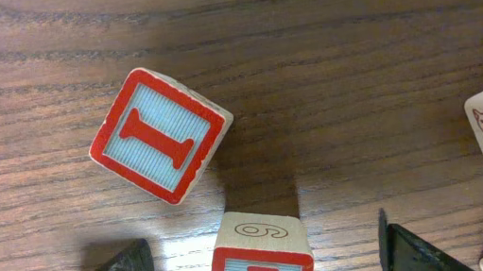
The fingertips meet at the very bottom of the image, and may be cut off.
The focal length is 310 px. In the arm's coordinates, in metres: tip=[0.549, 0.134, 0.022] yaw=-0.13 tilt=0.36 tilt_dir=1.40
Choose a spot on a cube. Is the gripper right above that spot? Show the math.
Cube: pixel (163, 128)
Spot straight below the gripper: (258, 259)
Gap right in the image: about -0.027 m
Gap up in the image: about 0.041 m
Image right, in the arm's axes = (cos(yaw), sin(yaw)) = (cos(-0.13), sin(-0.13)) = (0.992, -0.130)
Image up, in the arm's axes = (-sin(yaw), cos(yaw)) = (0.130, 0.992)
Move = gap right * image right + gap up * image up = -0.027 * (0.992, -0.130) + 0.041 * (0.130, 0.992) = (-0.021, 0.044) m
New position = tip + move = (0.549, 0.134) + (-0.021, 0.044) = (0.528, 0.178) m
Length of the move = sqrt((-0.021)^2 + 0.044^2) = 0.049 m
Lined up (within 0.02 m)? 0.049 >= 0.02, so no
